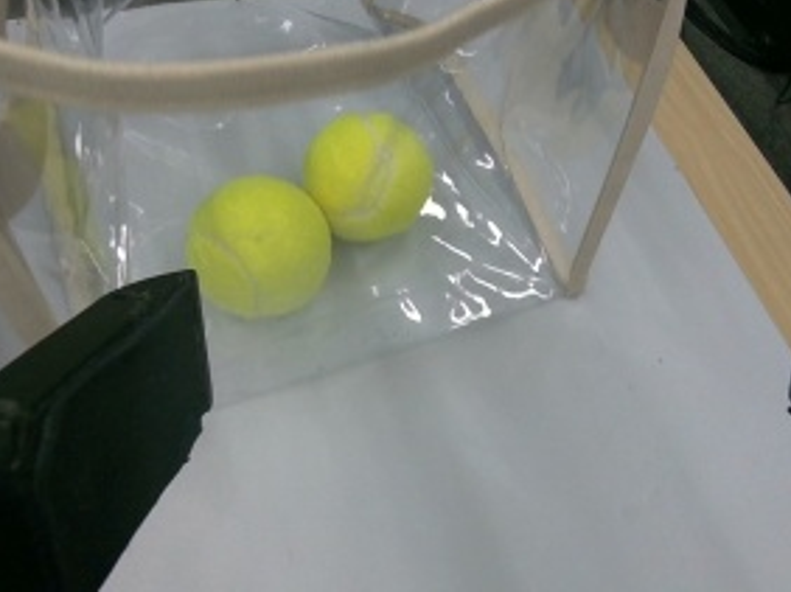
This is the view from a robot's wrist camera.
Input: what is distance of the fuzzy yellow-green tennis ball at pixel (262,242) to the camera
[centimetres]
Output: It's 26.4 cm away.
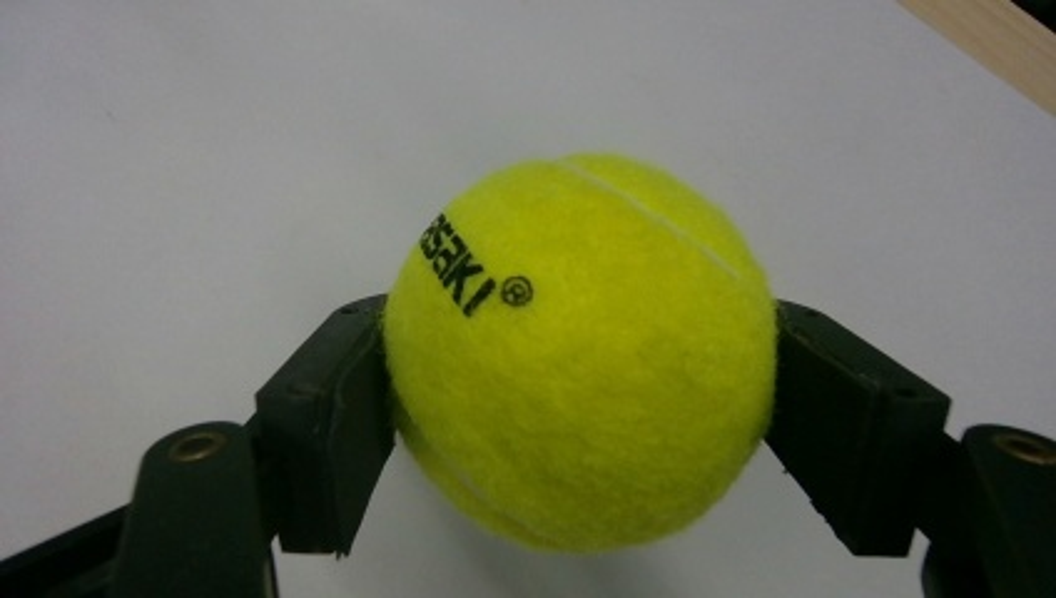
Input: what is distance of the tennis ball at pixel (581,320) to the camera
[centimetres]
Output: It's 6.9 cm away.
